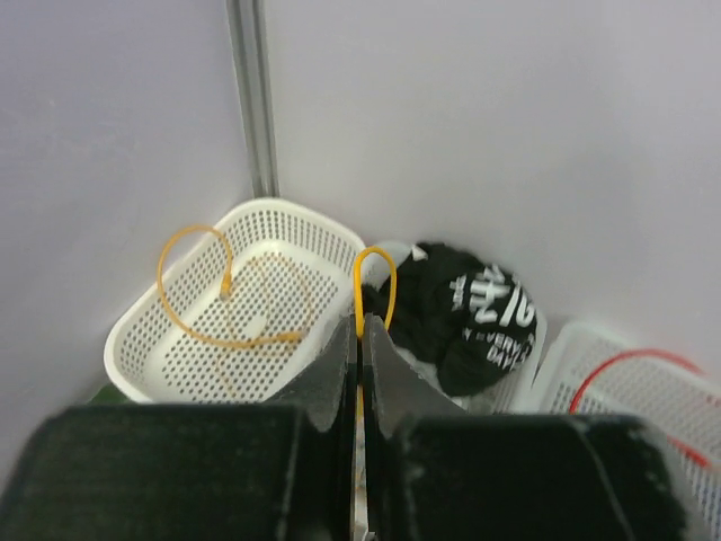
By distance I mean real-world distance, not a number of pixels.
The distance of point 695,120 from point 20,204 is about 59.0 cm.
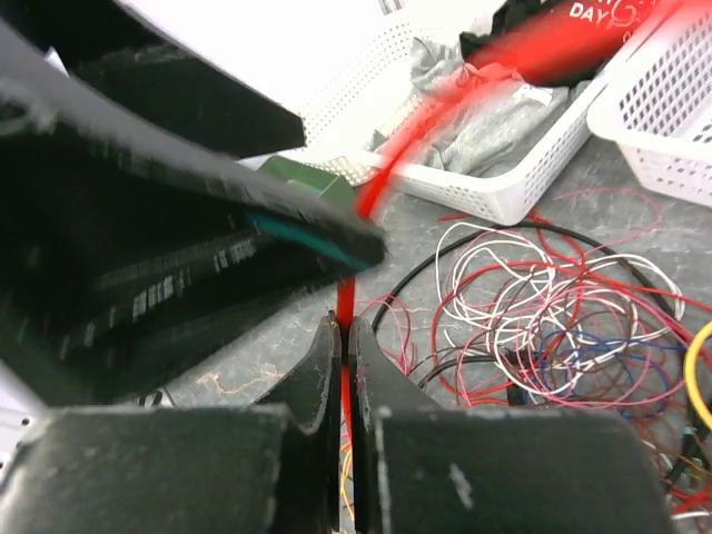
The distance of point 694,206 from point 429,316 is about 27.2 cm.
